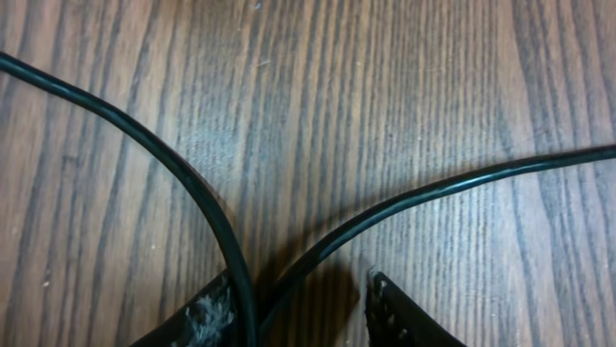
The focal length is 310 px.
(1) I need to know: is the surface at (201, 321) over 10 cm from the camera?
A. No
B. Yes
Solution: A
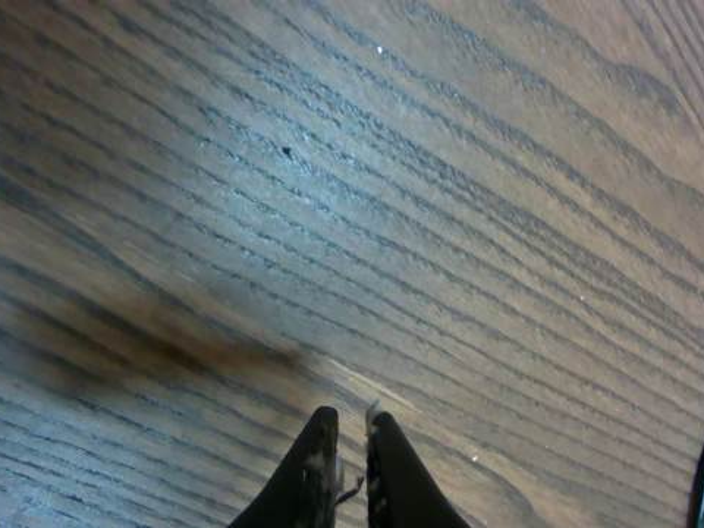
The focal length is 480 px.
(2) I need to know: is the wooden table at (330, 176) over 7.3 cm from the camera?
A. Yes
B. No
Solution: A
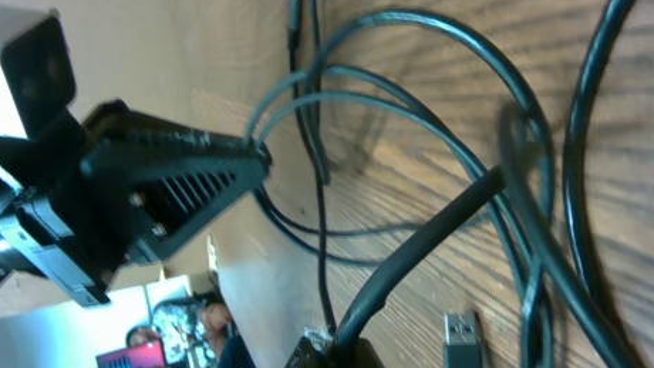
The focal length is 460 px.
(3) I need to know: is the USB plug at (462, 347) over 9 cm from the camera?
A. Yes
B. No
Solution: A
